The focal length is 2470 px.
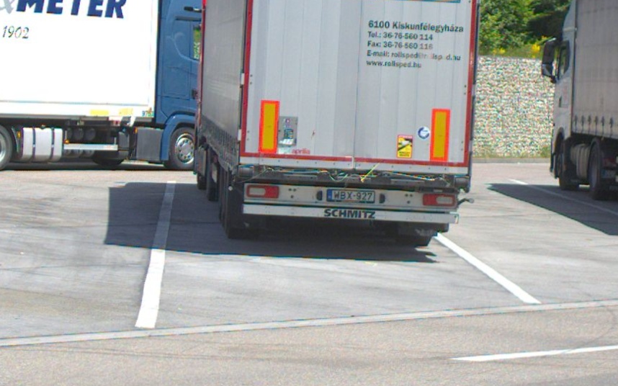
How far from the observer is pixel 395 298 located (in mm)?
22476

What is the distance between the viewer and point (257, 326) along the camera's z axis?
63.6 ft

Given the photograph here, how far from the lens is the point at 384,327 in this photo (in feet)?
64.2

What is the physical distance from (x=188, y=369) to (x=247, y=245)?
12.4 metres

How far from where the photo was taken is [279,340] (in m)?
18.1

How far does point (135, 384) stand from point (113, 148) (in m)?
32.8

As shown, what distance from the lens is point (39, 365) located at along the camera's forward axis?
51.6 feet

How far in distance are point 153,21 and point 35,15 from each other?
120 inches

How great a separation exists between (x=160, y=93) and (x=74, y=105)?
218cm

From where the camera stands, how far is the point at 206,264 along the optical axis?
2580 centimetres

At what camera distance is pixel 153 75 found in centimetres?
4776

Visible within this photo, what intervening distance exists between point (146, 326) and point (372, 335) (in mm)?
1766

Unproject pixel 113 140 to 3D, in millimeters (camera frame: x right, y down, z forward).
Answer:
(-3733, -994, 47019)

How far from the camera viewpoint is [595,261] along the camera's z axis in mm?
28009

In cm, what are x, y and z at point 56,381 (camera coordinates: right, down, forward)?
(-151, 112, 1474)

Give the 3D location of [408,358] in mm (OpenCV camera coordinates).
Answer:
(666, 1104, 16594)

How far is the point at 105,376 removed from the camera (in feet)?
49.8
